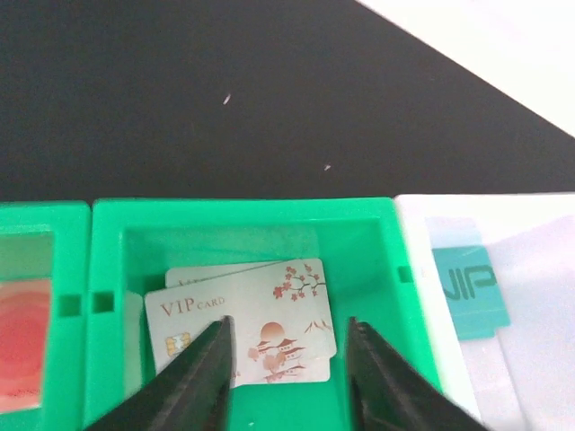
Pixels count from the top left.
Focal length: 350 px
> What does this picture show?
Two dark gripper fingers reach over a green bin holding pale cards, with a green bin on the left holding something red and a white container on the right holding a teal item.
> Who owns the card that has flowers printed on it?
The photo doesn't show who owns it, so I can't tell.
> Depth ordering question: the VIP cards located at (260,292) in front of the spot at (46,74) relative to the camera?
Yes
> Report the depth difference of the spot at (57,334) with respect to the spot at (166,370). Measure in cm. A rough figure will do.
4
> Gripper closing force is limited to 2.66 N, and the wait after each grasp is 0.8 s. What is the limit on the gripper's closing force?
The closing force is limited to 2.66 N.
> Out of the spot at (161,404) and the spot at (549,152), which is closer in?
spot at (161,404)
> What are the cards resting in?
They are resting in a bright green plastic bin.
